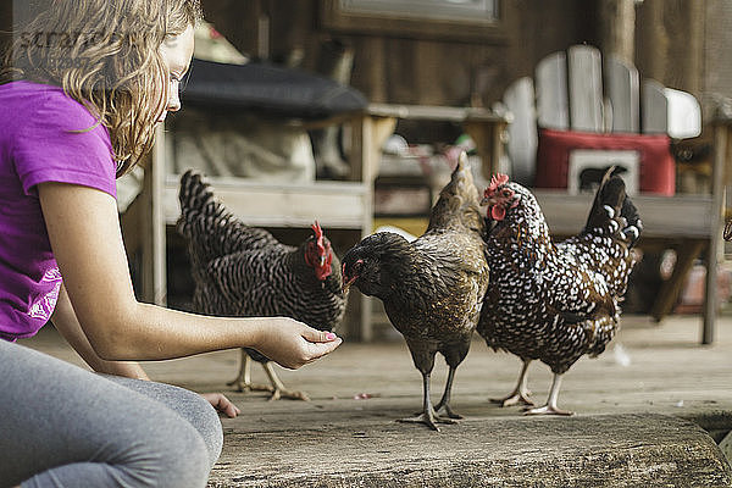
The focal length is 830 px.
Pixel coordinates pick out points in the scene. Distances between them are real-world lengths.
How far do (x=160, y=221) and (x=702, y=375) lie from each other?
170cm

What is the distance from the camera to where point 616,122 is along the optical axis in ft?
11.8

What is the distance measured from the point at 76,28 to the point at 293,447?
764 millimetres

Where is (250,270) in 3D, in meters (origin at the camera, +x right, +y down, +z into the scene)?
(-0.27, 0.06, 1.94)

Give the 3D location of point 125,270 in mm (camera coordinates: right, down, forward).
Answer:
(-302, 33, 1043)

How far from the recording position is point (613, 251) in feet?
6.19

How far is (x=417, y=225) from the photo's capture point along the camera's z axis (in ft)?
13.2

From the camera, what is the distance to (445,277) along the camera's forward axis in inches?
60.4

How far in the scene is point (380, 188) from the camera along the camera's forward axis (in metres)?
4.26

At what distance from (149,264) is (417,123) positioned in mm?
2819

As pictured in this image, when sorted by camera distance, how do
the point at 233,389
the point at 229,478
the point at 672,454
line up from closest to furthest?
the point at 229,478 < the point at 672,454 < the point at 233,389

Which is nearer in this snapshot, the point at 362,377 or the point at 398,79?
the point at 362,377

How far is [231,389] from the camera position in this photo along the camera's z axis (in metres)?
2.07

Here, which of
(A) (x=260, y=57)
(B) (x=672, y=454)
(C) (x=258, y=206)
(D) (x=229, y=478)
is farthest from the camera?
(A) (x=260, y=57)

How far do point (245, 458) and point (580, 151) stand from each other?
2.37 m

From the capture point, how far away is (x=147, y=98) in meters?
1.11

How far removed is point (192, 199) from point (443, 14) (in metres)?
3.45

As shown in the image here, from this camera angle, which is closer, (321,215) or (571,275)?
(571,275)

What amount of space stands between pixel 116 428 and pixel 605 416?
1.07 m

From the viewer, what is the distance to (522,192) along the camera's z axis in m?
1.76

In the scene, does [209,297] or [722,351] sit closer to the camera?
[209,297]

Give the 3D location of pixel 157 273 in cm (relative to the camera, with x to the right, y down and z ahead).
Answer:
(-66, 9, 264)

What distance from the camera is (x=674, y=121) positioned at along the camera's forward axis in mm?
4285
